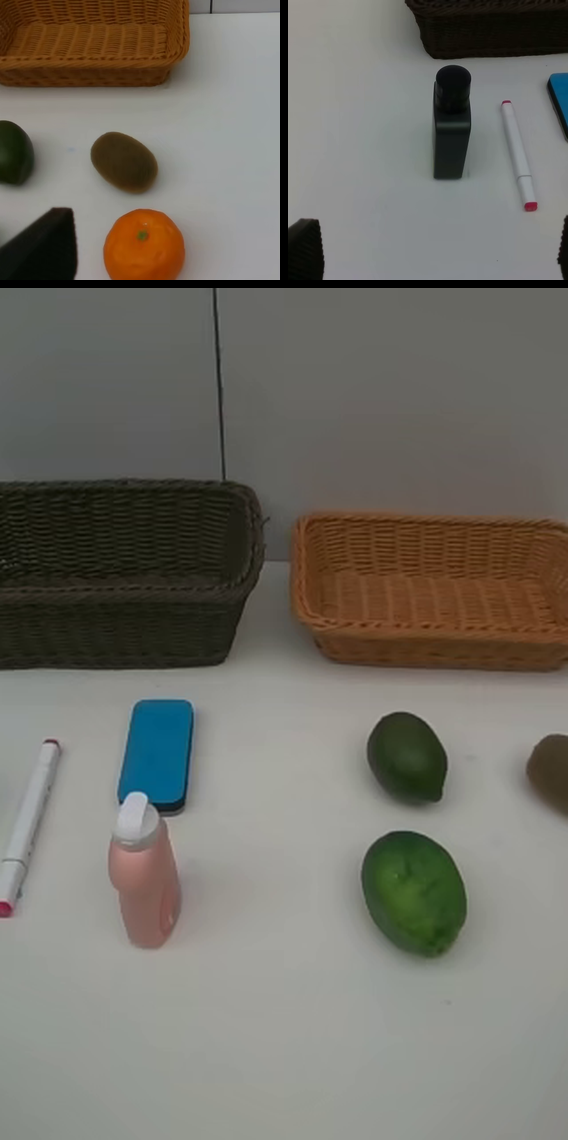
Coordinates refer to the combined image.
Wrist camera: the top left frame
the kiwi at pixel column 123, row 161 distance along gripper axis: 27.1 centimetres.
the kiwi at pixel column 123, row 161 lateral side: Left.
distance, fingertips to the orange at pixel column 144, row 246: 23.4 centimetres.
